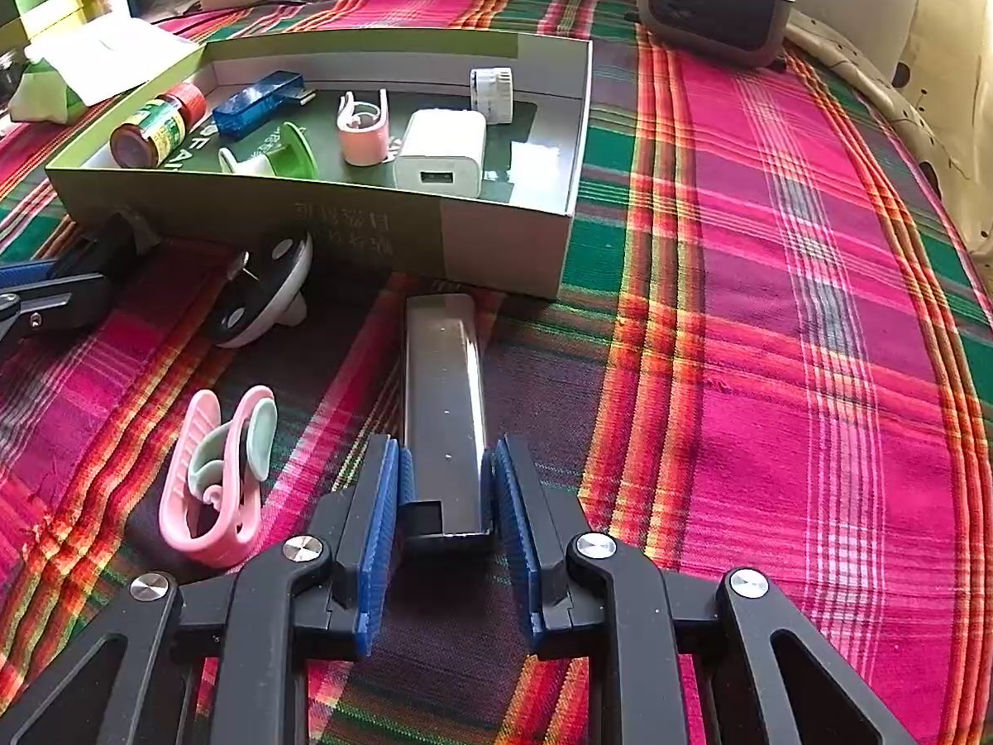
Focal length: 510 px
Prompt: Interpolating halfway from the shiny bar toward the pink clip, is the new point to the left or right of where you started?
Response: left

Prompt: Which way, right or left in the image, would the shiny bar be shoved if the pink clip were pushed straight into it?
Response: right

